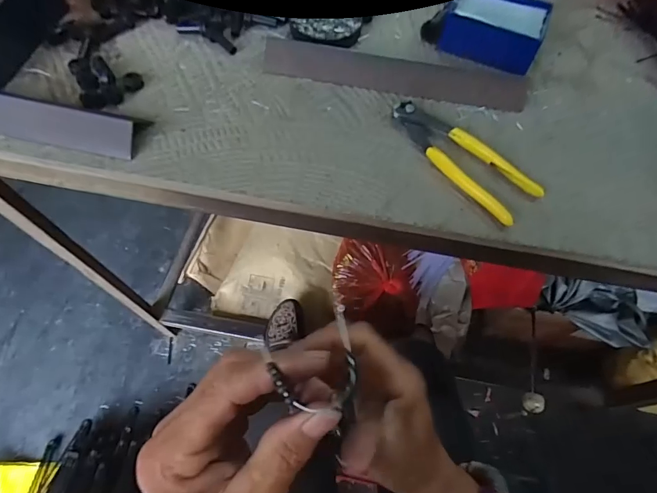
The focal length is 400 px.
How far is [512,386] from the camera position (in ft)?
3.389

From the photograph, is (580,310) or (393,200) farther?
(580,310)

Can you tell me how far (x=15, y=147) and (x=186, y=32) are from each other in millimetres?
217

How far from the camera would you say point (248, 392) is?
0.165m

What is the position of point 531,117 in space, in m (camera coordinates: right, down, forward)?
(0.225, -0.143, 0.429)

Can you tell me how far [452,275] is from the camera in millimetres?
1150

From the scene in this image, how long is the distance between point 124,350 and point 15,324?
327 millimetres

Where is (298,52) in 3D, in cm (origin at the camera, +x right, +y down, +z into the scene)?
(-3.2, -21.6, 44.8)

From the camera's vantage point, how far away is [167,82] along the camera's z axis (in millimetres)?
438

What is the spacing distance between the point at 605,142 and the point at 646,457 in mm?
962

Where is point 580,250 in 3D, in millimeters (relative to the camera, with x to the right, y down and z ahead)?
(229, 3, 351)

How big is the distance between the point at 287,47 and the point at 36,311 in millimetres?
1151

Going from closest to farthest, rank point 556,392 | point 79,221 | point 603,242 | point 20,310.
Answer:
point 603,242
point 556,392
point 20,310
point 79,221

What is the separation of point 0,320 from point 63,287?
16.6 centimetres

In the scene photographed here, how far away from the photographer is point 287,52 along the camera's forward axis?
44.6cm

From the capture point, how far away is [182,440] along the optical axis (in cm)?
15.6

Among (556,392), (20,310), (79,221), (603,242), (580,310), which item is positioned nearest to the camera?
(603,242)

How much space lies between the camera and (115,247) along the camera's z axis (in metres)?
1.299

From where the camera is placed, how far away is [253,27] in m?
0.484

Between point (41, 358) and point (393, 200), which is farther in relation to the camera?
point (41, 358)

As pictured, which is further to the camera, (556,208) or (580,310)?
(580,310)

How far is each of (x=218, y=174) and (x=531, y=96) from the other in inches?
13.91

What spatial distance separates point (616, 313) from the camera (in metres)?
0.889
